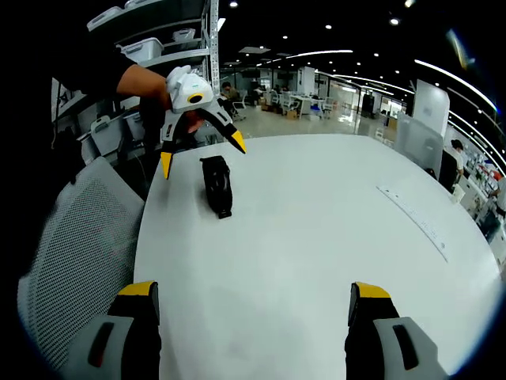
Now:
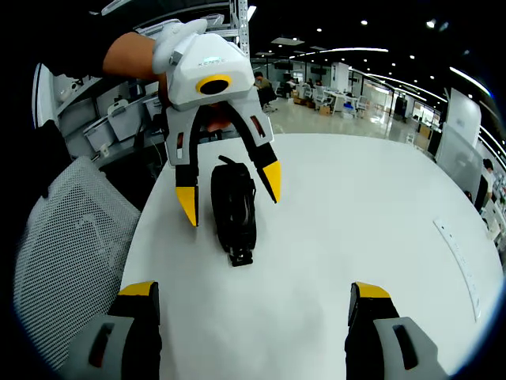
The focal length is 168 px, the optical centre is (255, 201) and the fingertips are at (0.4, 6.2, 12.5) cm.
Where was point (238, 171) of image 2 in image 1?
[219, 159]
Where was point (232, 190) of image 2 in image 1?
[216, 168]
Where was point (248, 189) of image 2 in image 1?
[225, 169]
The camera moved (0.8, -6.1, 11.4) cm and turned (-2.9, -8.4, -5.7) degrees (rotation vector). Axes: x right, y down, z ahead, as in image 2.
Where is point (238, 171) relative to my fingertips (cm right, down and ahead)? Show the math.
Match in image 1: (219, 159)
Lens distortion: small
Without the rotation = (219, 159) rotated by (2.9, 8.4, 5.7) degrees = (249, 149)
Shift in y = 149 - 171 = -22 px
Pixels from centre = 149 - 201 = -52 px
Depth = (focal length * move down - pixels from centre * move ahead) / shift = (168 * (-6.1) - (-52) * 11.4) / (-22) = (-1024.8 - (-592.8)) / (-22) = -432 / (-22) = 19.6 cm
Right of the camera = (x - centre x) * depth / focal length = (238 - 255) * 19.6 / 168 = -2.0 cm
Down from the camera = (y - centre y) * depth / focal length = (171 - 201) * 19.6 / 168 = -3.5 cm
From the fingertips = (right, down, depth) - fingertips = (-2.0, -3.5, 19.6) - (0.4, 6.2, 12.5) = (-2.4, -9.7, 7.1) cm
Between the fingers? no
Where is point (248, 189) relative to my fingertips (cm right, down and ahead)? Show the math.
Match in image 1: (225, 169)
Lens distortion: small
Without the rotation = (225, 169) rotated by (2.9, 8.4, 5.7) degrees = (253, 159)
Shift in y = 159 - 189 = -30 px
Pixels from centre = 159 - 201 = -42 px
Depth = (focal length * move down - pixels from centre * move ahead) / shift = (168 * (-6.1) - (-42) * 11.4) / (-30) = (-1024.8 - (-478.8)) / (-30) = -546 / (-30) = 18.2 cm
Right of the camera = (x - centre x) * depth / focal length = (248 - 255) * 18.2 / 168 = -0.8 cm
Down from the camera = (y - centre y) * depth / focal length = (189 - 201) * 18.2 / 168 = -1.3 cm
From the fingertips = (right, down, depth) - fingertips = (-0.8, -1.3, 18.2) - (0.4, 6.2, 12.5) = (-1.2, -7.5, 5.7) cm
Between the fingers? no
